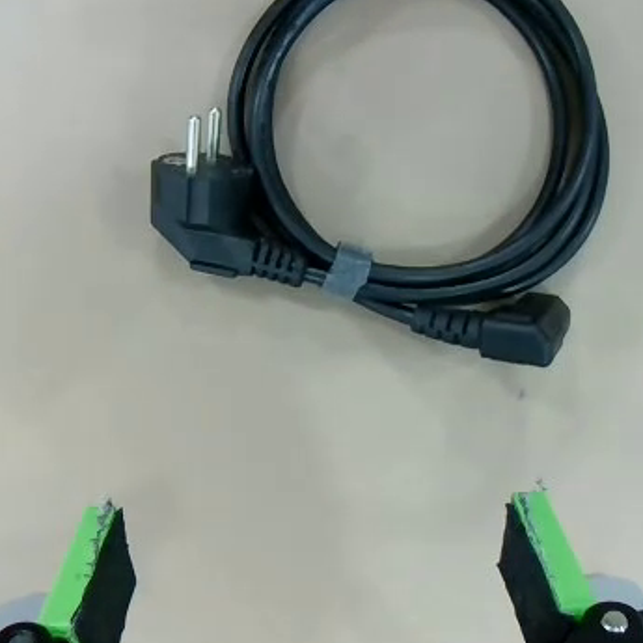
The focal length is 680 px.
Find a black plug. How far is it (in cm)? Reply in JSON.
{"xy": [198, 196], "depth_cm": 22.4}
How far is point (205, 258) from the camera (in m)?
0.238
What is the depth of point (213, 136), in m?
0.252
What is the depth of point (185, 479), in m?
0.255
